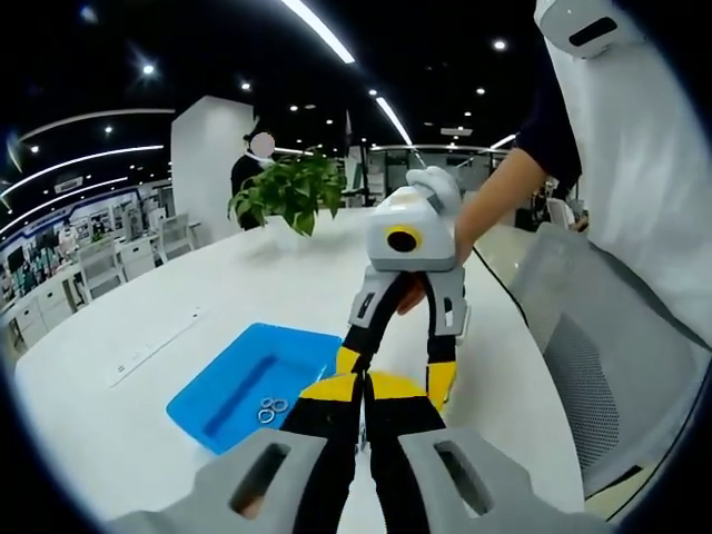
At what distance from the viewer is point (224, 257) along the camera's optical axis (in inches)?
30.03

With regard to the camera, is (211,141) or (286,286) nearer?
(286,286)

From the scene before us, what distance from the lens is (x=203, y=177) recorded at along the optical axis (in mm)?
2489

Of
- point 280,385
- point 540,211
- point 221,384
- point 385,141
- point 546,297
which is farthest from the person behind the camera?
point 385,141

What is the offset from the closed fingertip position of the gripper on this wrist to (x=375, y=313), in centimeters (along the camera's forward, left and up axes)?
(8.8, -0.9, 1.8)

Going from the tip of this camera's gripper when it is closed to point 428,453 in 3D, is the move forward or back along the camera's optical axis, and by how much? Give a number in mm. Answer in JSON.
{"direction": "back", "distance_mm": 70}

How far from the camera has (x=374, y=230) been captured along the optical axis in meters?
0.181

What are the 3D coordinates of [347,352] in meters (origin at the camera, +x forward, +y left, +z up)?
(0.189, 0.011, -0.071)

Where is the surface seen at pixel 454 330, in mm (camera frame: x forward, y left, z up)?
(168, -73, -50)

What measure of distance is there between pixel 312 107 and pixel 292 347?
4.862 meters

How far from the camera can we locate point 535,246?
1.226ft

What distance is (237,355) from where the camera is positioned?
0.231 metres

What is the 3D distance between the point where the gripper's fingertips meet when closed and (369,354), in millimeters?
76

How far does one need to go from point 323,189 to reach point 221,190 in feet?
9.391

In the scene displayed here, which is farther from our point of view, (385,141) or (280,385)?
(385,141)

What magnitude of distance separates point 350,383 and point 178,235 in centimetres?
303.2

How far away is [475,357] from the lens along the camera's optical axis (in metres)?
0.261

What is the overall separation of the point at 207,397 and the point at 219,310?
262mm

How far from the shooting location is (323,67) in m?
2.526

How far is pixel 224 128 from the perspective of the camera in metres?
2.577

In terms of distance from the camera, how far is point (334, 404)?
79 mm

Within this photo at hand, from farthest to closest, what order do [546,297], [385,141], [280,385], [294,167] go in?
[385,141]
[294,167]
[546,297]
[280,385]

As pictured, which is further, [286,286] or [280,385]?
[286,286]

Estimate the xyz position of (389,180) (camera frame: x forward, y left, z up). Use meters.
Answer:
(5.526, -0.721, 2.146)

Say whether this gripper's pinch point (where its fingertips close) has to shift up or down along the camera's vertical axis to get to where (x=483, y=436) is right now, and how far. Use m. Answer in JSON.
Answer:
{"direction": "down", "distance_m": 0.099}

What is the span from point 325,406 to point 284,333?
7.94 inches

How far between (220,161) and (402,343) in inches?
137.79
